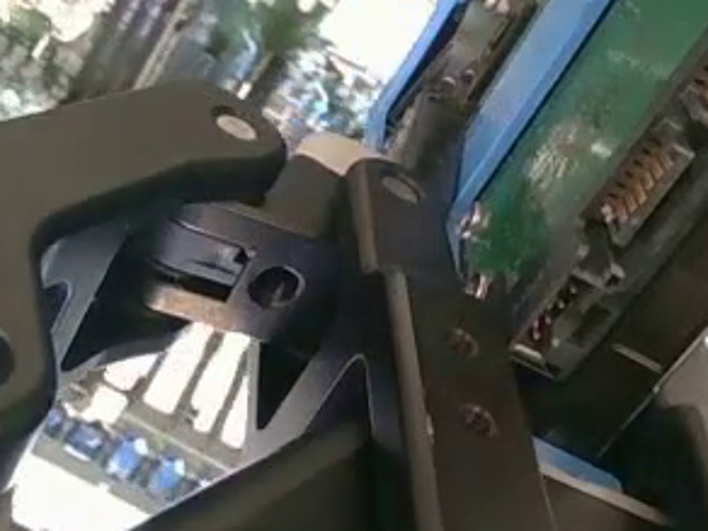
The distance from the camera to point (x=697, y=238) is 10 centimetres.
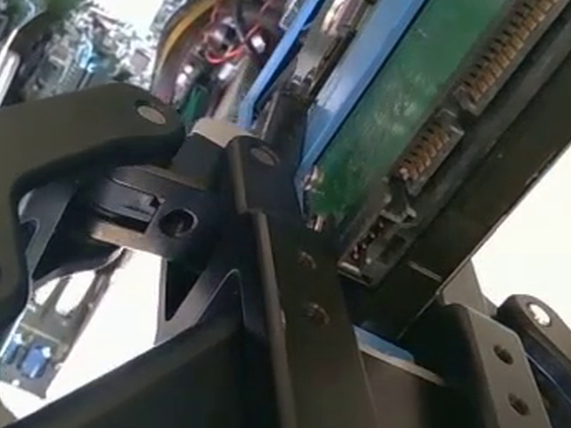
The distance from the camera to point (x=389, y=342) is 11 centimetres.
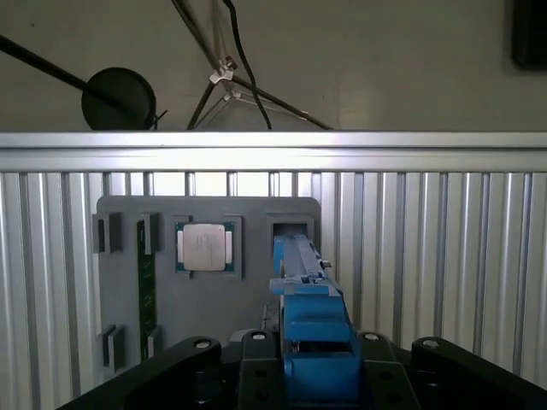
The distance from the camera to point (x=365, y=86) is 109 centimetres.
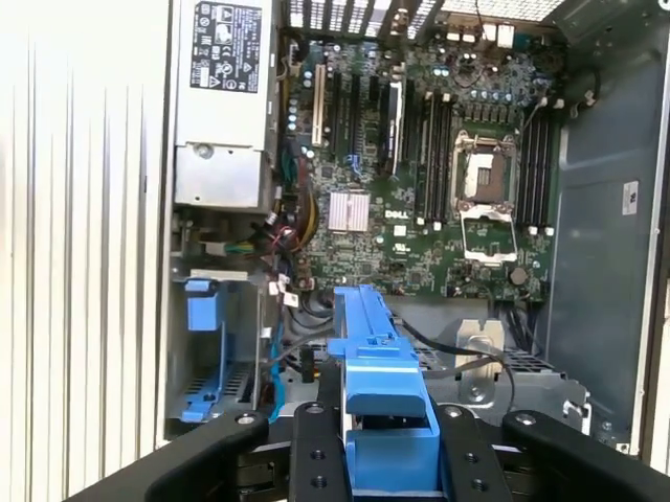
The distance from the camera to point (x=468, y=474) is 8 centimetres.
